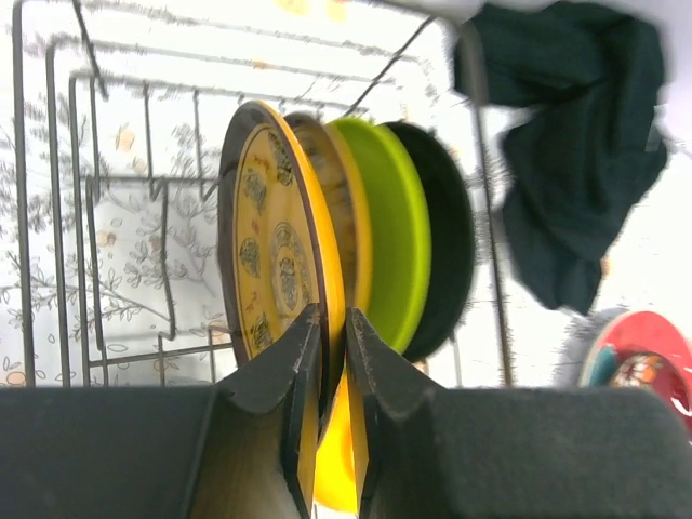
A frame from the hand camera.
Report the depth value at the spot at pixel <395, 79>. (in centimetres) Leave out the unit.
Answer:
37.3
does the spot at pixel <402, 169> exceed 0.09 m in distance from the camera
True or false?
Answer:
true
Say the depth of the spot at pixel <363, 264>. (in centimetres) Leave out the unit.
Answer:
17.3
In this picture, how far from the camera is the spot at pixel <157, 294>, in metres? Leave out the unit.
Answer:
0.279
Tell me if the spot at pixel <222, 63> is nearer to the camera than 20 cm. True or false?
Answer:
false
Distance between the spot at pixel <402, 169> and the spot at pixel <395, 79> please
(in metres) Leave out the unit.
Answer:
0.214
